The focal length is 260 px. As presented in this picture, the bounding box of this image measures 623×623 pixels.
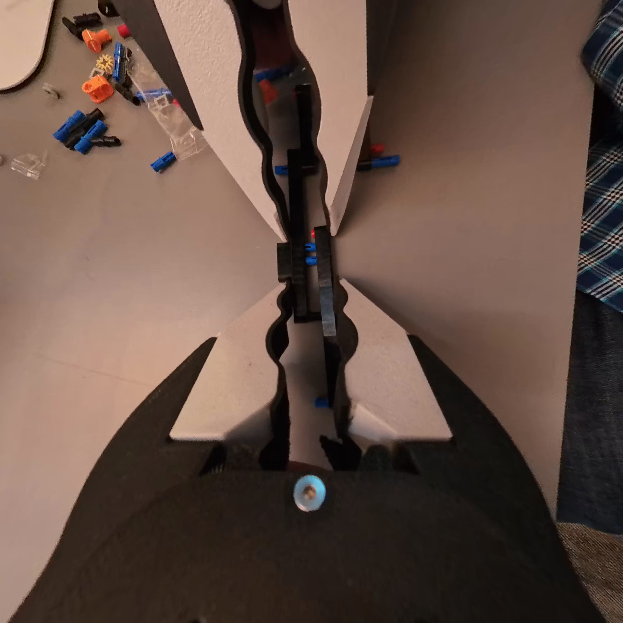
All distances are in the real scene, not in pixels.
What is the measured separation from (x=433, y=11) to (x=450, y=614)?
268 millimetres

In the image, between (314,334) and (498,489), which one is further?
(314,334)

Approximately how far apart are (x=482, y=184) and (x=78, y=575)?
0.211 m

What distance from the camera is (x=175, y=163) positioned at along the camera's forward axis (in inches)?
6.54

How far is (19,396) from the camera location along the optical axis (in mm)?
159

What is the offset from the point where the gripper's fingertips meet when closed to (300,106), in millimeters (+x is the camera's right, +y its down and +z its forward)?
(-7, -109, 7)

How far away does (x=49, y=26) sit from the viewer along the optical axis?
179mm

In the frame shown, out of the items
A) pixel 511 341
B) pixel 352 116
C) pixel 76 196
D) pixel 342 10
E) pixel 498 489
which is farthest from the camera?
pixel 76 196

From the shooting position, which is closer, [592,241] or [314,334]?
[314,334]

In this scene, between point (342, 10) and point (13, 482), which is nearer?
point (342, 10)

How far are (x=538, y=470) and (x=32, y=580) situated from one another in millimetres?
290

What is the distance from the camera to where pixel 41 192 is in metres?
0.169

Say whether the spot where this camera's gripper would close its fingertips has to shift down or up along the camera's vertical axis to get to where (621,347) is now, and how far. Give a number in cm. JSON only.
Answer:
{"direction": "down", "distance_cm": 3.6}

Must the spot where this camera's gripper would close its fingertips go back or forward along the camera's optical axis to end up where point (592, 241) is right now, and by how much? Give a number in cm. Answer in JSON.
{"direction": "forward", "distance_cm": 2.4}

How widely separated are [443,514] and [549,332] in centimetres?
14.9

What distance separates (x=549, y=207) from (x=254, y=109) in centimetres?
17.0

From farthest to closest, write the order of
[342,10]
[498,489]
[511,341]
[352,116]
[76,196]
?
[76,196]
[511,341]
[352,116]
[342,10]
[498,489]

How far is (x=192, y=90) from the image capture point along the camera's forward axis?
100mm

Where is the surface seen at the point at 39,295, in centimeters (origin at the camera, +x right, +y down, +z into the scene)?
(-17.1, -1.0, 16.4)

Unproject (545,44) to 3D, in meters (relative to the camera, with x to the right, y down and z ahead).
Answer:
(0.140, -0.160, 0.157)

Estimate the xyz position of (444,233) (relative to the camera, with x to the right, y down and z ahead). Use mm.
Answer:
(77, -46, 153)

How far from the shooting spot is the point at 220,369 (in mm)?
81

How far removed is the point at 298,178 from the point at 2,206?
0.194m

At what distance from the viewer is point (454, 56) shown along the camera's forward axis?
0.525 ft

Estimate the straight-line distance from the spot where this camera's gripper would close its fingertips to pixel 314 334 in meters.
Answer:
0.029

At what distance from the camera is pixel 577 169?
0.494ft

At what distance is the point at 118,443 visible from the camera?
0.061 m
